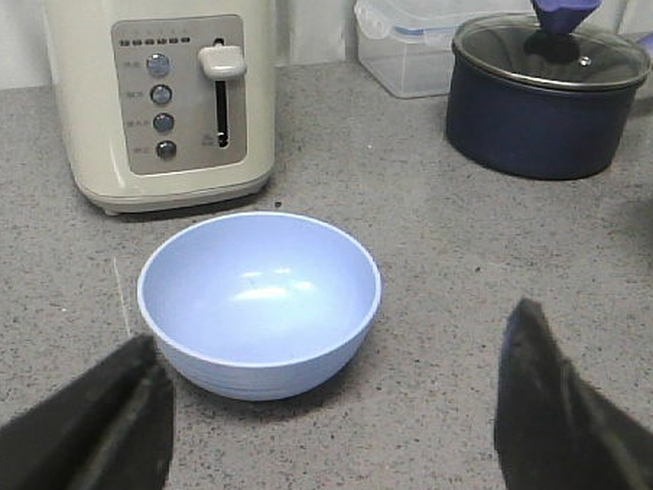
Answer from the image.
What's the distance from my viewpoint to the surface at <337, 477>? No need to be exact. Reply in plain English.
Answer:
The distance between the lens and the surface at <337, 477> is 36 centimeters.
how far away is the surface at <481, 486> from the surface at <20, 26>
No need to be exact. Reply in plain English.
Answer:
The real-world distance between the surface at <20, 26> and the surface at <481, 486> is approximately 59 centimeters.
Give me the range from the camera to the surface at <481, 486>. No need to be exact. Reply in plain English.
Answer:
The surface at <481, 486> has a depth from the camera of 36 centimeters.
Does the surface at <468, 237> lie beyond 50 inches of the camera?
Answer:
no
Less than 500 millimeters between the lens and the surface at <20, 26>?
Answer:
no
